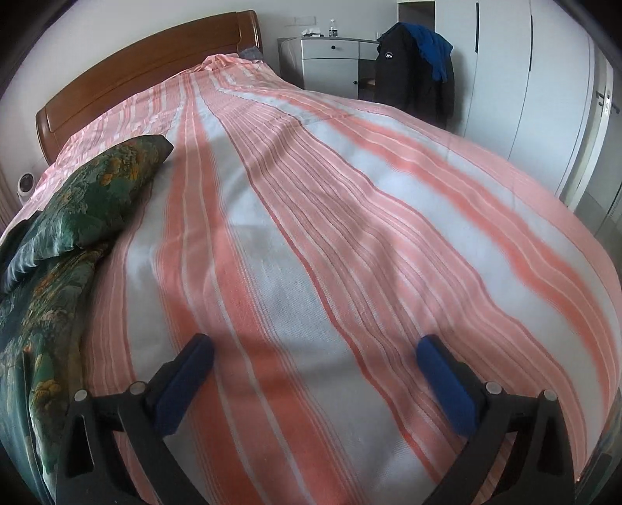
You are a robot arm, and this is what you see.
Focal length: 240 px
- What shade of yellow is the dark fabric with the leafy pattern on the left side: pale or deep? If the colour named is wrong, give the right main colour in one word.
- Green
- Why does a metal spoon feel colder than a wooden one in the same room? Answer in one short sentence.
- Metal conducts heat away from your hand faster than wood does.
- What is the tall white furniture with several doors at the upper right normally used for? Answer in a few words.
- Storing clothes and belongings
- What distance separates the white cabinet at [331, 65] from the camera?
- About 125.5 cm.
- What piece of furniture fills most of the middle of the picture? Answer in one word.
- Bed
